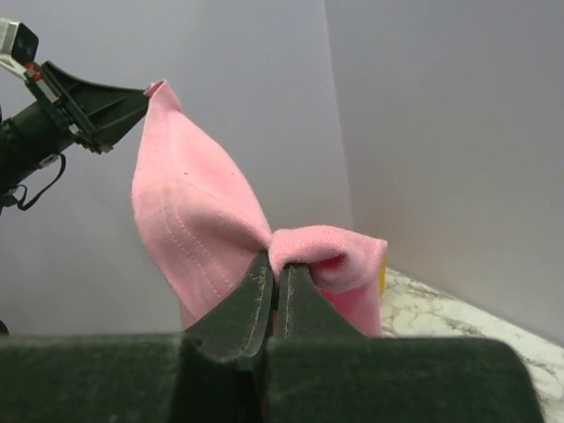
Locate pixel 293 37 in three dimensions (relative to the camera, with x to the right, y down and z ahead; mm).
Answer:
(29, -414, 999)

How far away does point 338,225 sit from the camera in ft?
4.035

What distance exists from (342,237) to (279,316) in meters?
0.055

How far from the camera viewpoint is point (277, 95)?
1009 millimetres

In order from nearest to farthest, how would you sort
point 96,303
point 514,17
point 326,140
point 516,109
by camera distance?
point 514,17, point 516,109, point 96,303, point 326,140

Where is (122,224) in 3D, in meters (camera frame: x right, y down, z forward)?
(-0.322, 0.026, 0.874)

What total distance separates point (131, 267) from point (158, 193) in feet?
2.621

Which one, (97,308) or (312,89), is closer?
(97,308)

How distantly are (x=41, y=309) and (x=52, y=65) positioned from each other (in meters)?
0.555

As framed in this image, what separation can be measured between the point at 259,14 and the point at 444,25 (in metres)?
0.400

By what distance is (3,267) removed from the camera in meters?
0.776

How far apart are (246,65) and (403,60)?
1.131ft

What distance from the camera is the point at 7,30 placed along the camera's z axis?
0.441m

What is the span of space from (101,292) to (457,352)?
0.946 m

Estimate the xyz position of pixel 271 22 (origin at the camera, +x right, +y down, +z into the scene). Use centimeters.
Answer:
(-2.4, -43.2, 95.8)

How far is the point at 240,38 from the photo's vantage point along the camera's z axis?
0.927m

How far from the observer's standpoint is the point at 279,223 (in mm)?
1103

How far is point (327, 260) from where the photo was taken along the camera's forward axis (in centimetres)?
13.9

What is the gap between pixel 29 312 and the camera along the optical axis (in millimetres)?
818

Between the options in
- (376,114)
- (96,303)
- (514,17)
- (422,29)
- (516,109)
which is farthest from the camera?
(376,114)

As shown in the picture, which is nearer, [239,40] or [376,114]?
[239,40]

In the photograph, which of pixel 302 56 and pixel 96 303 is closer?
pixel 96 303

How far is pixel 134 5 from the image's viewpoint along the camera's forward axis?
2.622 feet
